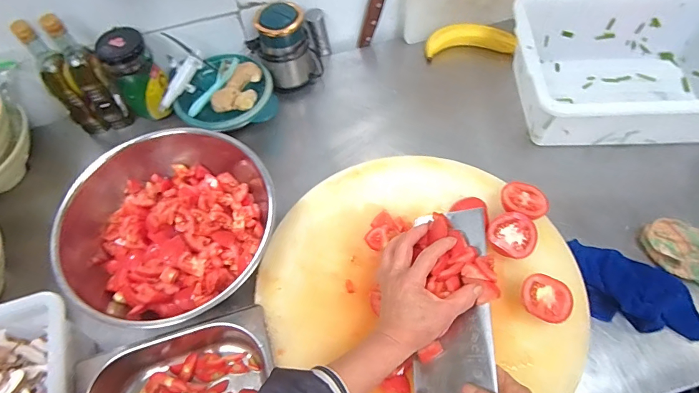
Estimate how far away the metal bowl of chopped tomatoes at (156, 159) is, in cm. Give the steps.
Endpoints: (51, 230), (272, 229)
True span ≈ 34.8 cm
Span in pixels = √((272 - 51)² + (230 - 229)²) = 221 px
Focal length ≈ 400 px
Distance = focal length × true span / span in pixels = 400 × 34.8 / 221 = 63.0 cm
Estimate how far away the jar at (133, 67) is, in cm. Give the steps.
Endpoints: (110, 29), (163, 118)
True span ≈ 19.2 cm
Span in pixels = √((163 - 110)² + (118 - 29)²) = 104 px
Distance = focal length × true span / span in pixels = 400 × 19.2 / 104 = 73.8 cm
